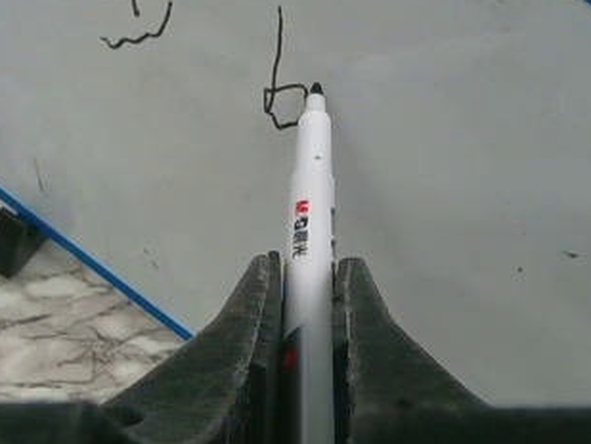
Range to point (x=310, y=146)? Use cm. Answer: Approximately 16.9cm.
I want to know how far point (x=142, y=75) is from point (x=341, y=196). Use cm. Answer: Approximately 7.2cm.
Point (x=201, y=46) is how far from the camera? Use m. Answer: Approximately 0.209m.
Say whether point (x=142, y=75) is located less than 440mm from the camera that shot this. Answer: Yep.
